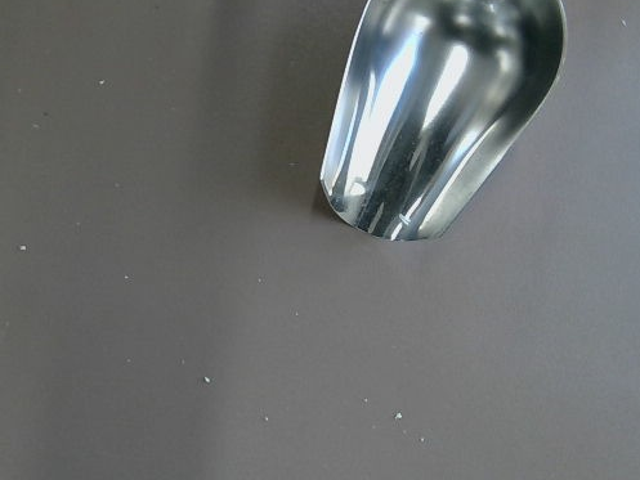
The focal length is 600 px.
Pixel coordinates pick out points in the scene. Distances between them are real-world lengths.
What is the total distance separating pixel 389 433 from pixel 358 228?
0.110m

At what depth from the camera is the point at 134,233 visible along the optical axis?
31.0cm

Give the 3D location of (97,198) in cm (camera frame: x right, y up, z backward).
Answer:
(-11.7, 2.2, -30.9)

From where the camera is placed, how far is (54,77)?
308mm

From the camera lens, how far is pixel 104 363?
12.13 inches

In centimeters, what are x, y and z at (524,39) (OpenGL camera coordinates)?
(10.0, 9.8, -29.3)

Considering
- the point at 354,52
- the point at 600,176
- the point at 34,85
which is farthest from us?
the point at 600,176

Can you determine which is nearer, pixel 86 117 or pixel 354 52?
pixel 354 52

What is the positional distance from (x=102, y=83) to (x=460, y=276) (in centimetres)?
21.7

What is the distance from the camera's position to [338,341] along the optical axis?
1.042 ft

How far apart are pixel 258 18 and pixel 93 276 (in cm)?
16.2

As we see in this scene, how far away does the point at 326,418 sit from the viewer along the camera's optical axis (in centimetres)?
31.6

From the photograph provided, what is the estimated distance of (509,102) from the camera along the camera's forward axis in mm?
297

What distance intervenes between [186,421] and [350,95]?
0.615 feet

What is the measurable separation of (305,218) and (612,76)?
18.6 cm

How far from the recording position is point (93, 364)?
30.8cm

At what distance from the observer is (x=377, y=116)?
0.299m

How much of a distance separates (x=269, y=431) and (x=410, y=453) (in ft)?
0.247

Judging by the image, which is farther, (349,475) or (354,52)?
(349,475)

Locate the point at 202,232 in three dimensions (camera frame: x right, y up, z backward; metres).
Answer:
(-0.062, 0.004, -0.313)

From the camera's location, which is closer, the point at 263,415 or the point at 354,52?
the point at 354,52

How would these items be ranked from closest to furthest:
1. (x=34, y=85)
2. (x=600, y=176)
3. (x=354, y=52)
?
(x=354, y=52)
(x=34, y=85)
(x=600, y=176)

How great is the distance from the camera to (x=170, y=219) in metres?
0.312
